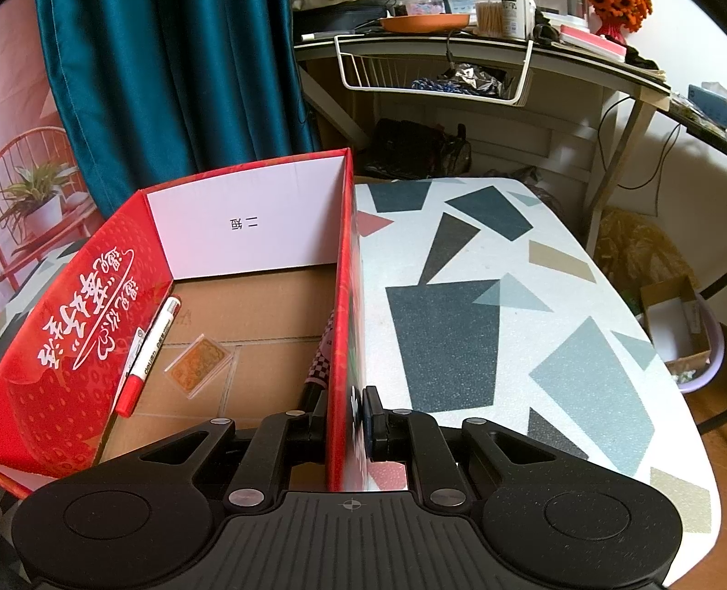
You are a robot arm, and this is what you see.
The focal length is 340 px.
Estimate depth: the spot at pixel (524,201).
Its depth is about 0.476 meters.
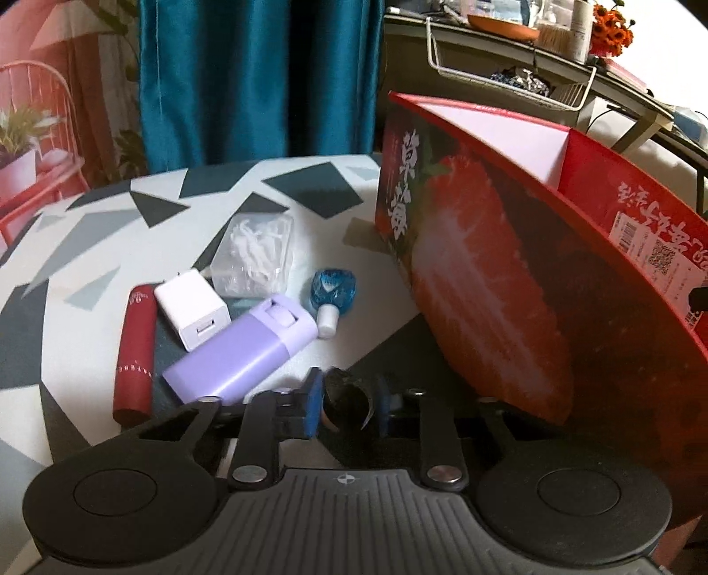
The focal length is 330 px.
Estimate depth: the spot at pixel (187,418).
Its depth is about 0.081 meters.
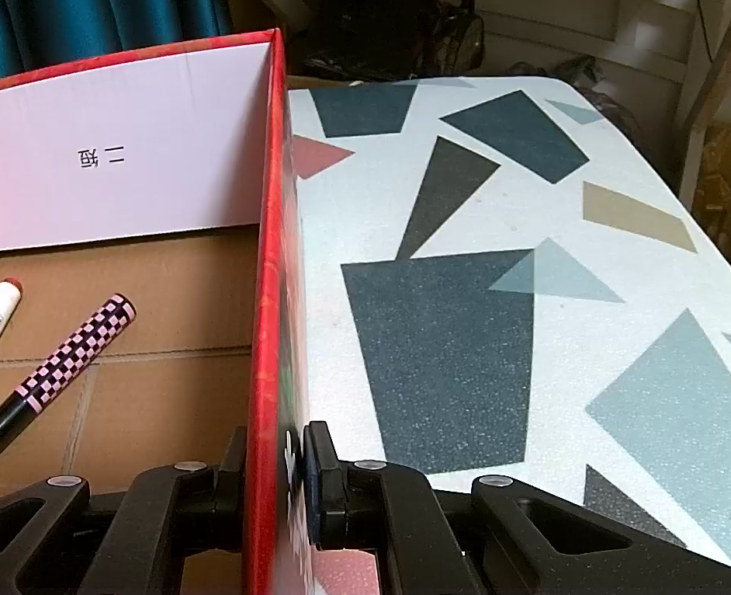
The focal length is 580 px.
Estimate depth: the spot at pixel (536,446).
Its depth is about 0.253 meters.
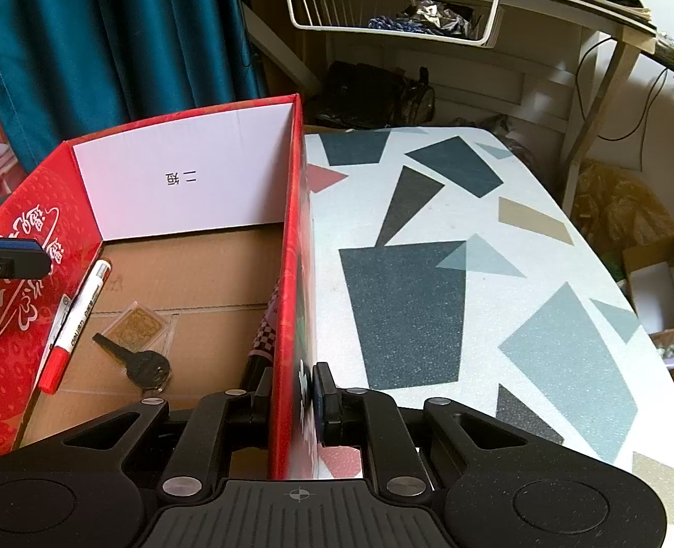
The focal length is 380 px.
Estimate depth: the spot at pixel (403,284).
Its depth is about 0.308 meters.
